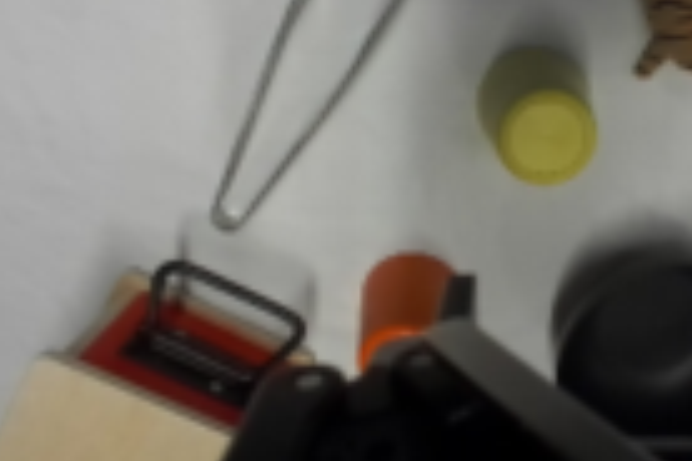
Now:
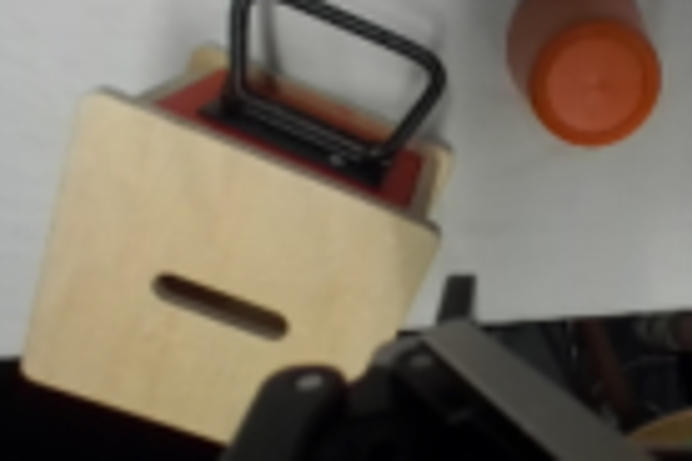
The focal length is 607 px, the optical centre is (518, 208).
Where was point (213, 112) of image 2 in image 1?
[129, 347]
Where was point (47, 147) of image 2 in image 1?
out of view
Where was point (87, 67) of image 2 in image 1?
[34, 275]
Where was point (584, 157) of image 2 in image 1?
hidden
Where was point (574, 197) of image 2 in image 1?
hidden
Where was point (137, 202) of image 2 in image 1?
[62, 425]
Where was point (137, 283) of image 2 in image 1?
out of view
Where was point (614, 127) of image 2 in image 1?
hidden
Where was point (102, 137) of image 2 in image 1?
[44, 385]
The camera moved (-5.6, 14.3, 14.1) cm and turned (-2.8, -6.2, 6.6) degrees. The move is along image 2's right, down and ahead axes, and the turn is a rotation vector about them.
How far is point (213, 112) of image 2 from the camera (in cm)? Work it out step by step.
Same point in image 1: (129, 347)
Lens distortion: small
Corrected for the turn = (129, 347) rotated by (2.8, 6.2, -6.6) degrees = (235, 346)
Parallax in y = 346 - 112 = 234 px
Pixels from centre = 346 - 208 = 138 px
Depth = (focal length * move down - pixels from centre * move ahead) / parallax = (607 * 14.3 - 138 * 14.1) / 234 = (8680.1 - 1945.8) / 234 = 6734.3 / 234 = 28.8 cm
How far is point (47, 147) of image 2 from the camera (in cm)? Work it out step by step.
Same point in image 1: out of view, so can't triangulate
Estimated depth ~ 35.9 cm
